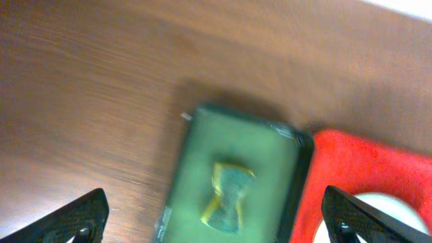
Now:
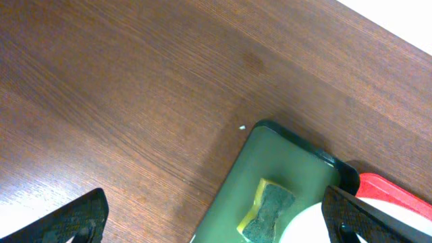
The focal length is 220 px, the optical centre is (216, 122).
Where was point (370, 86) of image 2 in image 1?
[311, 41]
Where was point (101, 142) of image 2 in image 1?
[46, 165]
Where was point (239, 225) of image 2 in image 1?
[203, 215]
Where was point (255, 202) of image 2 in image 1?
[215, 189]
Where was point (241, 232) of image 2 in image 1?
[206, 223]
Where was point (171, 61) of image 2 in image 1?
[97, 66]
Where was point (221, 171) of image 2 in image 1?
[172, 165]
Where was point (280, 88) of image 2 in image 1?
[216, 66]
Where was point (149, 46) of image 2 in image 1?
[71, 56]
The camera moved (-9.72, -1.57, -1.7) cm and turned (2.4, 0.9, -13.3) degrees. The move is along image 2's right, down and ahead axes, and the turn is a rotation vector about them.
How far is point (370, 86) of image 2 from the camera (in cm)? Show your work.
Same point in image 1: (311, 41)
Lens distortion: small
Corrected for the turn = (311, 41) rotated by (-2.4, -0.9, 13.3) degrees = (321, 75)
Disparity in x = 321 - 370 = -49 px
Pixels from centre = 321 - 216 = 105 px
Depth = (focal length × move right - pixels from centre × move ahead) / disparity = (220 × (-9.72) - 105 × (-1.7)) / (-49) = (-2138.4 - (-178.5)) / (-49) = -1959.9 / (-49) = 40.0 cm
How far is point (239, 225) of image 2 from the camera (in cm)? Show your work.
Same point in image 1: (203, 215)
Lens distortion: small
Corrected for the turn = (203, 215) rotated by (-2.4, -0.9, 13.3) degrees = (177, 220)
Disparity in x = 177 - 239 = -62 px
Pixels from centre = 177 - 216 = -39 px
Depth = (focal length × move right - pixels from centre × move ahead) / disparity = (220 × (-9.72) - (-39) × (-1.7)) / (-62) = (-2138.4 - 66.3) / (-62) = -2204.7 / (-62) = 35.6 cm
